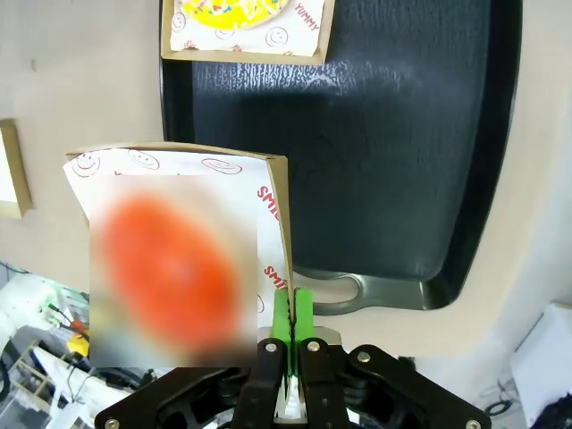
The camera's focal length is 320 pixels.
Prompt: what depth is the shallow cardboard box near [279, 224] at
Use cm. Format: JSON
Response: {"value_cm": 13.2}

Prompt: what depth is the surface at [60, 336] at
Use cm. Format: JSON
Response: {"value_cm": 79.2}

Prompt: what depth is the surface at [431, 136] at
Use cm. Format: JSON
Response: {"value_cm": 24.6}

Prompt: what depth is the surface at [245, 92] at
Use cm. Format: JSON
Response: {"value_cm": 25.8}

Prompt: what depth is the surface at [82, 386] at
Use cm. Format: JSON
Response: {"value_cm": 82.2}

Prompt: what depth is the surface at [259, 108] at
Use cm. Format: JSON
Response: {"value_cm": 26.3}

